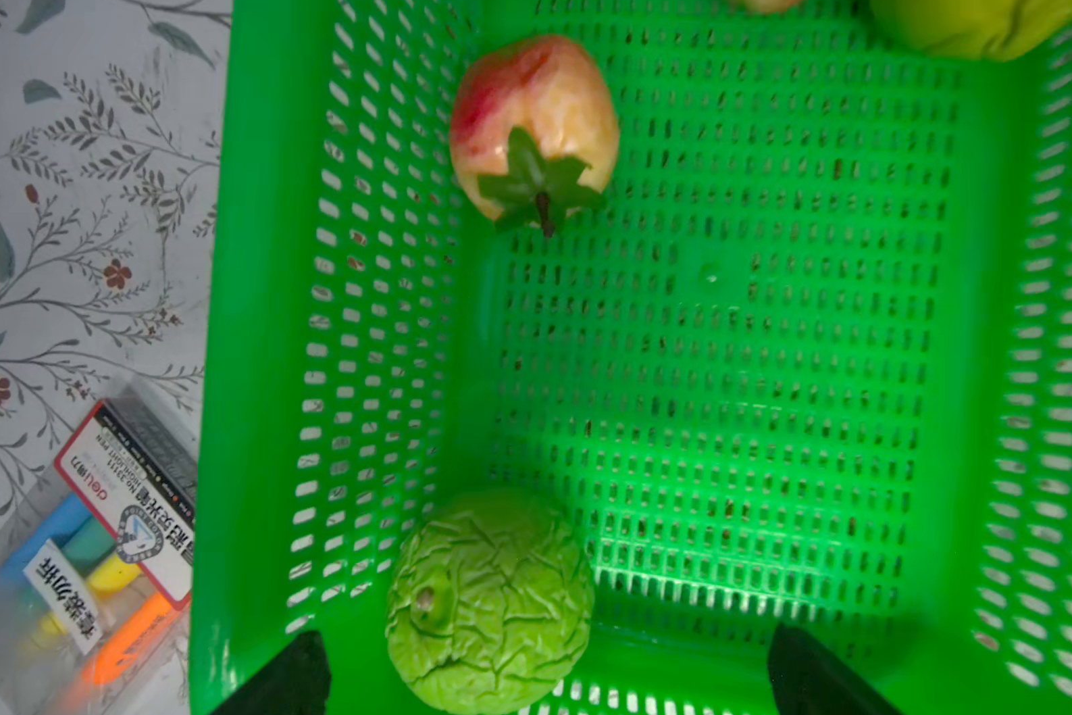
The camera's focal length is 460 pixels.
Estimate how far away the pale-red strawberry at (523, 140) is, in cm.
14.8
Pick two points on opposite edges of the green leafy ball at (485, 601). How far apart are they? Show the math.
Actual span ~ 6.8 cm
Endpoints: (388, 594), (592, 609)
Apparent span = sqrt((592 - 388)**2 + (609 - 594)**2) = 205 px
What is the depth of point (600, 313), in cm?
19.3
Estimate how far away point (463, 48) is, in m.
0.178
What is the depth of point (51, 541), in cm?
21.4
